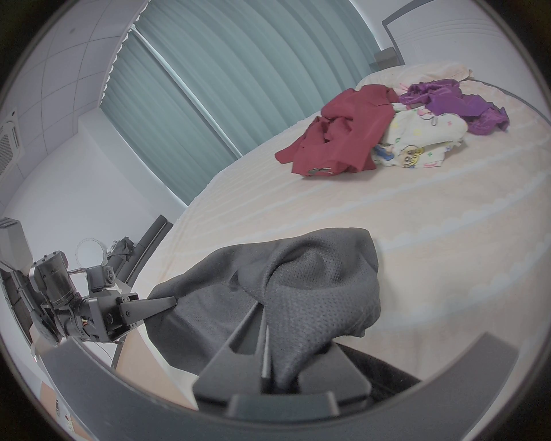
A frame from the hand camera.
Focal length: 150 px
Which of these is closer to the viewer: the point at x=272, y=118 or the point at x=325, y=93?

the point at x=325, y=93

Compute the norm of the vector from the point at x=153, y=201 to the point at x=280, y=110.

2.28 metres

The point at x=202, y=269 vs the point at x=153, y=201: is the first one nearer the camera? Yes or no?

yes

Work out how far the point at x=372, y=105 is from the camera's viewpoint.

0.21 metres

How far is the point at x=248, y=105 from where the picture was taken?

1.23 metres

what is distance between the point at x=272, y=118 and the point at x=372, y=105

1.37 metres

